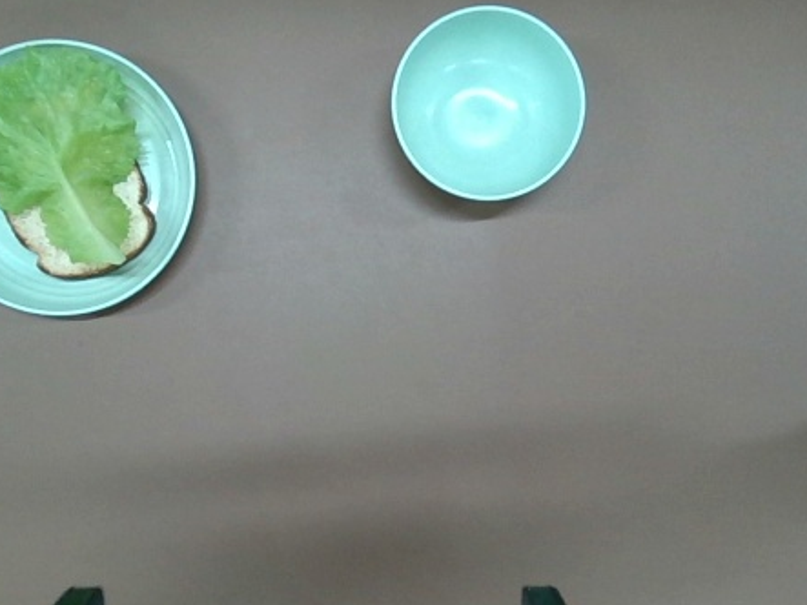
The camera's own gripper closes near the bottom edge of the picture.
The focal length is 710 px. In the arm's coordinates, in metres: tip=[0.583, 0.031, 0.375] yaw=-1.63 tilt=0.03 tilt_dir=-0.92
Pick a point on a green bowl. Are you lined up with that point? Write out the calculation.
Green bowl: pixel (485, 104)
Spot straight below the gripper: (334, 384)
Error right in the picture ≈ 0.118 m
Error up in the picture ≈ 0.208 m
Picture right, in the arm's axes = (cos(yaw), sin(yaw)) = (cos(-1.63), sin(-1.63)) = (-0.059, -0.998)
Picture up, in the arm's axes = (-sin(yaw), cos(yaw)) = (0.998, -0.059)
Move = error right × picture right + error up × picture up = 0.118 × (-0.059, -0.998) + 0.208 × (0.998, -0.059) = (0.201, -0.130) m
Goal = tip + move = (0.583, 0.031) + (0.201, -0.130) = (0.784, -0.099) m
Length of the move = √(0.201² + (-0.130)²) = 0.239 m
Lined up (within 0.02 m)? 0.239 ≥ 0.02, so no
